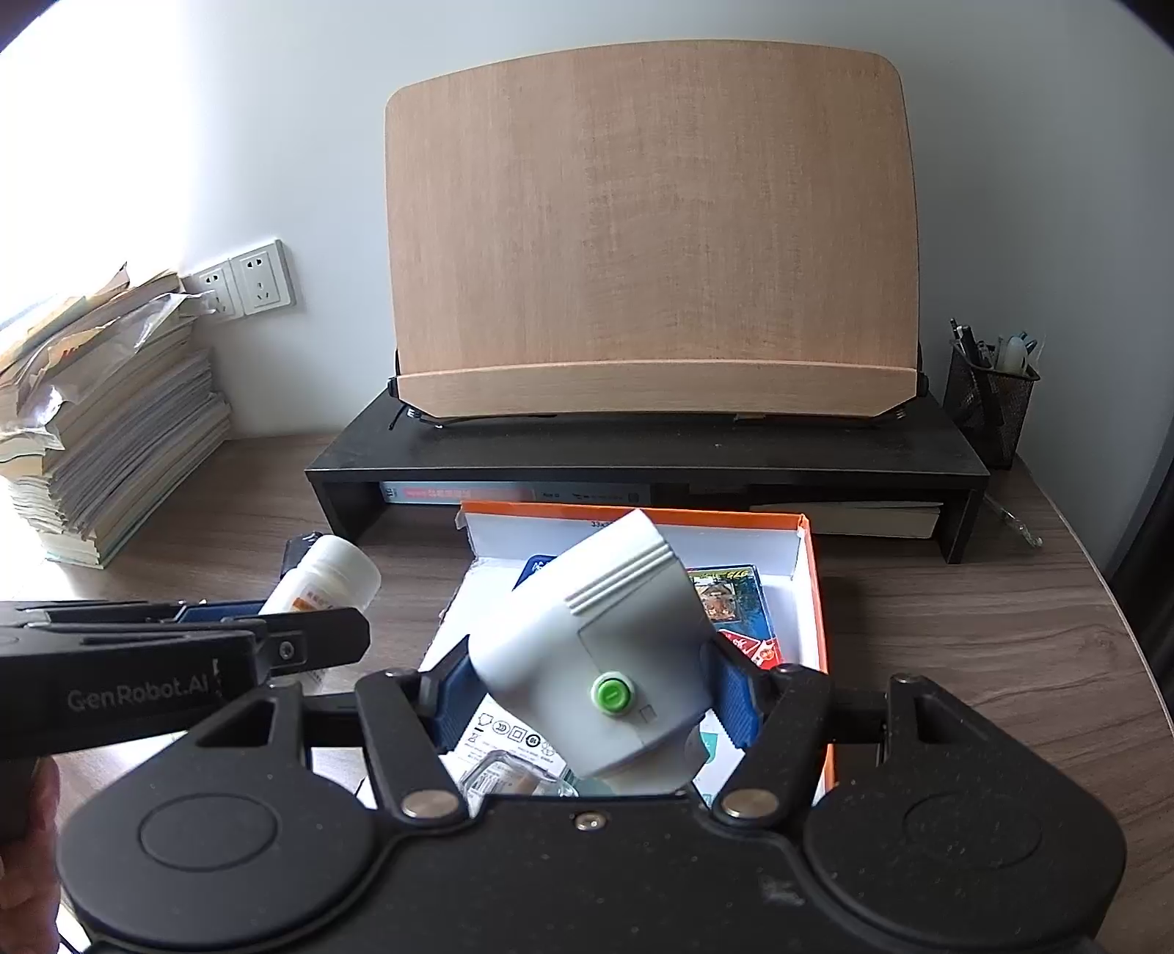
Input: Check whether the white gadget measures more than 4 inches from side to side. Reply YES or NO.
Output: NO
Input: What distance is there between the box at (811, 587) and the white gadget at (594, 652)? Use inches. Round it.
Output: 8 inches
